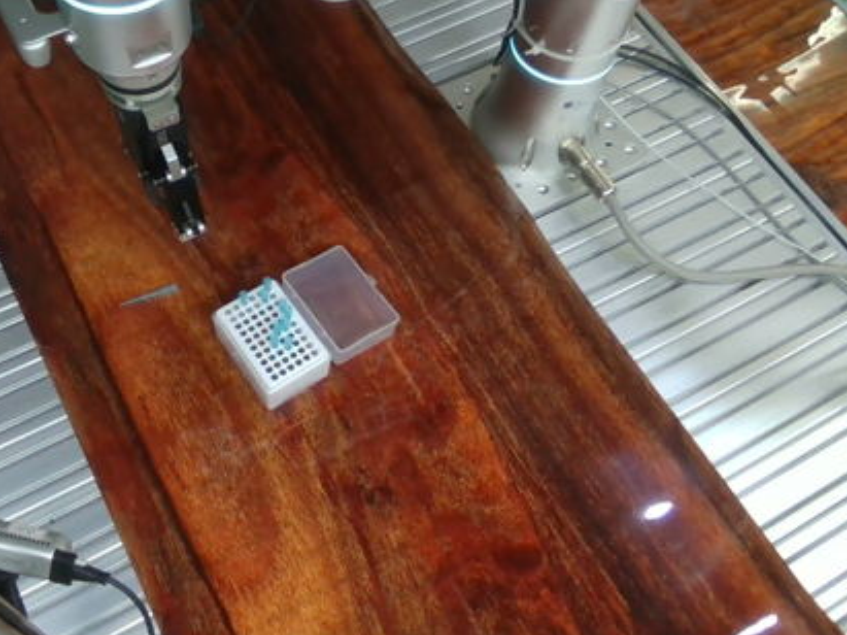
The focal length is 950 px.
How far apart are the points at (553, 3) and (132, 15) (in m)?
0.501
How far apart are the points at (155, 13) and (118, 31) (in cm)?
3.0
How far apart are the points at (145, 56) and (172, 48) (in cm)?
2.4
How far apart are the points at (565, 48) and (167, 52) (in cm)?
49.4
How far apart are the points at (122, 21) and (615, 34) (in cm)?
57.6
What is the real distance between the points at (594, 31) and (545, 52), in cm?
6.2
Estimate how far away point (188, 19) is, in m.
0.745
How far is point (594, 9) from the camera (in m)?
0.980
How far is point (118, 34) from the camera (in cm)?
70.0
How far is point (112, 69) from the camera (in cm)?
73.5
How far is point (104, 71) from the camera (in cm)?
73.9
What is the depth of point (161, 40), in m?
0.721
